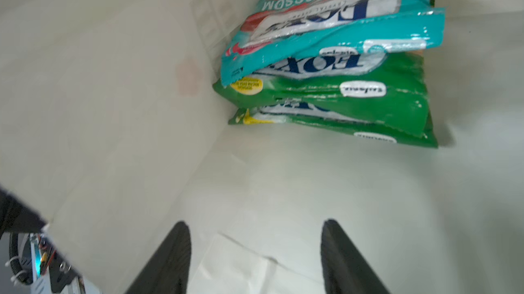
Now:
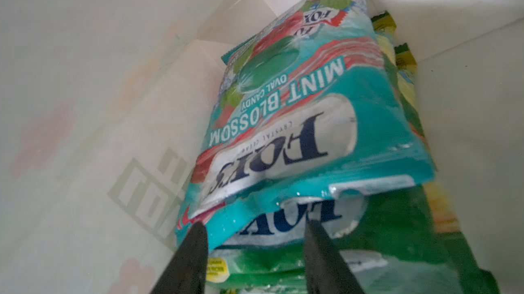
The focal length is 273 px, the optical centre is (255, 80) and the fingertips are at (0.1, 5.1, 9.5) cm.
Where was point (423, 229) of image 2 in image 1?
[417, 80]
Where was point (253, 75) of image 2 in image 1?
out of view
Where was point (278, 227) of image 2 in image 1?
[306, 69]
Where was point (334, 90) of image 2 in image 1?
out of view
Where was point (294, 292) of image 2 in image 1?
[302, 114]
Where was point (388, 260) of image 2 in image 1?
[387, 91]
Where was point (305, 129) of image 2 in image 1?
[359, 3]
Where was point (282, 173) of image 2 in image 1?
[330, 24]
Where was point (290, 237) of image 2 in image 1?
[317, 74]
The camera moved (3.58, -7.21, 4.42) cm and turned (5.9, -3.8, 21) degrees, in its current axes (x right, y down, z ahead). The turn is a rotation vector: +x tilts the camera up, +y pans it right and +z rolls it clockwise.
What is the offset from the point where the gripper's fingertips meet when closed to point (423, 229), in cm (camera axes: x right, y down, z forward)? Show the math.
In image 1: (417, 80)
Lens distortion: small
Corrected for the turn = (417, 80) rotated by (-5.9, 3.8, -21) degrees = (435, 44)
Parallax in y = 44 - 229 = -185 px
Pixels from centre = 44 - 80 = -36 px
Depth = (focal length * move down - pixels from centre * move ahead) / parallax = (273 * (-7.21) - (-36) * 4.42) / (-185) = (-1968.33 - (-159.12)) / (-185) = -1809.21 / (-185) = 9.8 cm
Right of the camera ~ 6.0 cm
Down from the camera ~ 5.0 cm
Offset = (right, down, depth) - fingertips = (6.0, 5.0, 9.8) - (0.1, 5.1, 9.5) = (5.9, -0.1, 0.3) cm
Between the fingers? no
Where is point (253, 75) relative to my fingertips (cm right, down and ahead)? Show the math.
In image 1: out of view, so can't triangulate
Depth ~ 18.9 cm
Right of the camera = (x - centre x) * depth / focal length = (253 - 255) * 18.9 / 273 = -0.1 cm
Down from the camera = (y - centre y) * depth / focal length = (75 - 80) * 18.9 / 273 = -0.3 cm
Offset = (right, down, depth) - fingertips = (-0.1, -0.3, 18.9) - (0.1, 5.1, 9.5) = (-0.2, -5.4, 9.4) cm
Between the fingers? no
